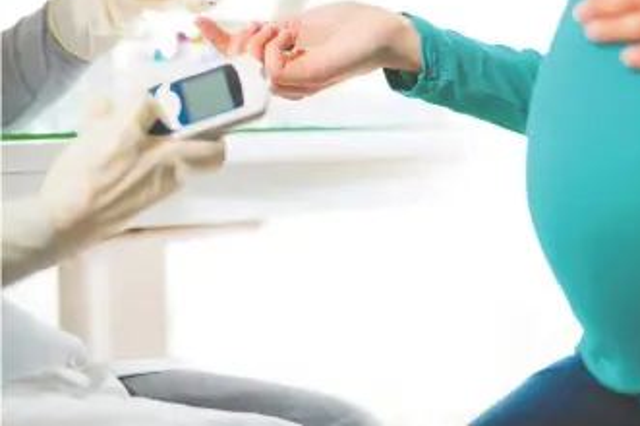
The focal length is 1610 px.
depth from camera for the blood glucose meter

It's 1.17 metres away.

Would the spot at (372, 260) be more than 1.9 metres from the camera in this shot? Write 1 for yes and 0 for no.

0

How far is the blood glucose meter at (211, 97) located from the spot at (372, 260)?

approx 0.19 metres

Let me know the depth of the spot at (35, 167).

The spot at (35, 167) sits about 1.18 metres away.

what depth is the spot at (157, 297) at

I'd estimate 1.23 metres.

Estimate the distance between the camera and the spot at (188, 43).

Approximately 1.23 metres.

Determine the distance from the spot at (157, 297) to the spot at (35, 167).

That's roughly 0.14 metres.

